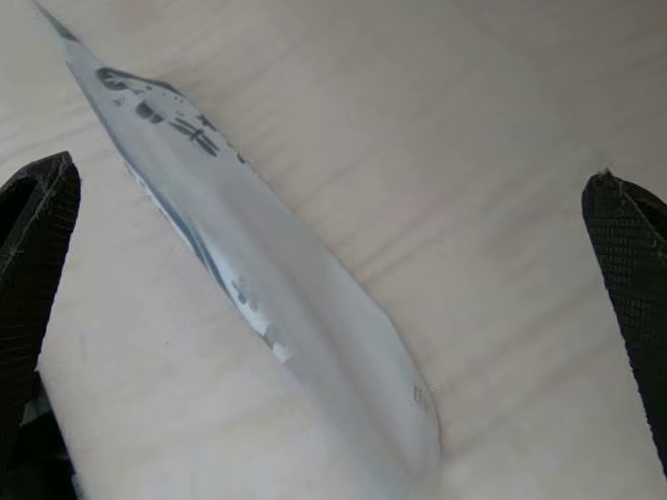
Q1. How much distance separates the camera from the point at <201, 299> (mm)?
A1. 285 mm

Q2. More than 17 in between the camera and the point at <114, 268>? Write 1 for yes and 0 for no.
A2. 0

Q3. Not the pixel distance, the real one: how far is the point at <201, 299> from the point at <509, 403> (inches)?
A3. 4.9 in

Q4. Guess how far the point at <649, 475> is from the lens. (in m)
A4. 0.242 m

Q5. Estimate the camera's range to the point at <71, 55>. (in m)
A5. 0.342 m

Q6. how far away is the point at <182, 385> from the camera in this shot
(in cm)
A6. 27.0 cm

